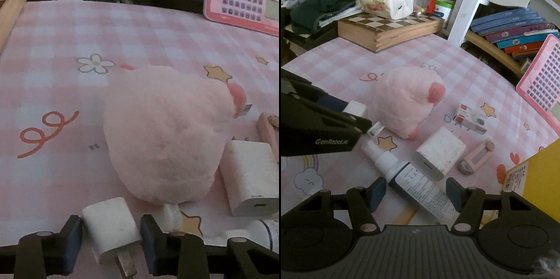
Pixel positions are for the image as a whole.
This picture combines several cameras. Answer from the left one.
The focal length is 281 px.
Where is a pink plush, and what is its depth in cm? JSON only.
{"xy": [164, 138], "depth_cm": 13.9}
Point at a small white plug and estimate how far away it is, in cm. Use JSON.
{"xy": [112, 230], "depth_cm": 13.6}
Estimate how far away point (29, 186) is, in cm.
18.4
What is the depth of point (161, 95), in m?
0.143
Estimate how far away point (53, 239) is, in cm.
10.5
